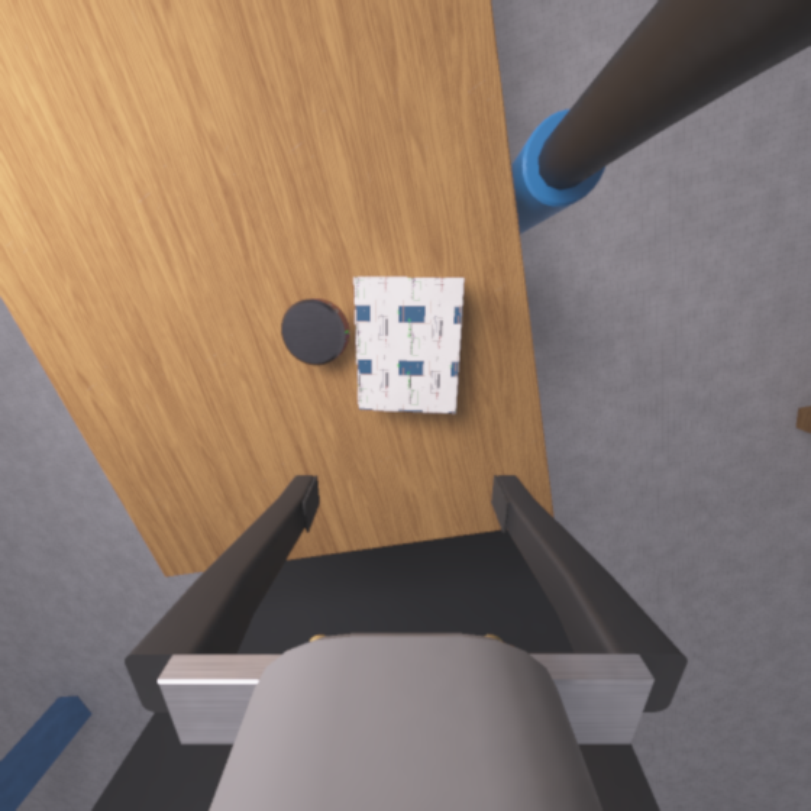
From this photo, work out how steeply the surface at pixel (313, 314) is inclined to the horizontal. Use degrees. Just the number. 0
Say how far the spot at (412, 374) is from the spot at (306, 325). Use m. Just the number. 0.151
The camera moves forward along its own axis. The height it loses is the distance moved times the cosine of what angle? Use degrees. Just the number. 20
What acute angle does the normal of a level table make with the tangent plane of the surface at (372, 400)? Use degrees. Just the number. 90
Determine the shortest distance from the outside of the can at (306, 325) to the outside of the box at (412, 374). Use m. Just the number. 0.022
